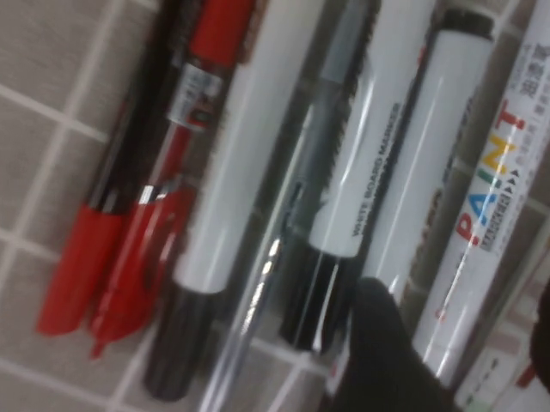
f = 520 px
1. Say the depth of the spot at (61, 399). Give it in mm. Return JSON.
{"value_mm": 175}
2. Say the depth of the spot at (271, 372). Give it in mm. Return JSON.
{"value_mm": 174}
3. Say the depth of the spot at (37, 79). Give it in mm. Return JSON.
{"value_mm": 147}
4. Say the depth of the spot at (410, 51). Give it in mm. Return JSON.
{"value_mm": 147}
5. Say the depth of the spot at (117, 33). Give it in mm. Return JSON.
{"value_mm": 145}
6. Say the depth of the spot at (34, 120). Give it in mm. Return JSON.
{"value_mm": 149}
